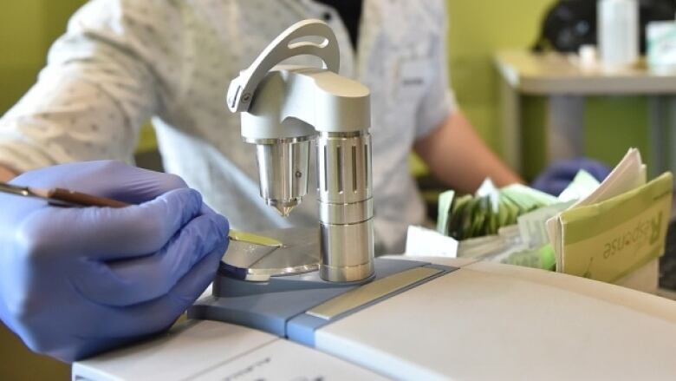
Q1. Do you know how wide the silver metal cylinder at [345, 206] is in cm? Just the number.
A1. 3.7

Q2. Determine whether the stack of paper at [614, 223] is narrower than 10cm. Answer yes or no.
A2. yes

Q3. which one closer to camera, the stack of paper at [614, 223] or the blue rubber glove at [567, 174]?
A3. stack of paper

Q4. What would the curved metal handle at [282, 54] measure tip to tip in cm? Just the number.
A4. 9.0

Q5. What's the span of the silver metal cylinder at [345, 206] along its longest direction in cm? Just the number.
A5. 10.6

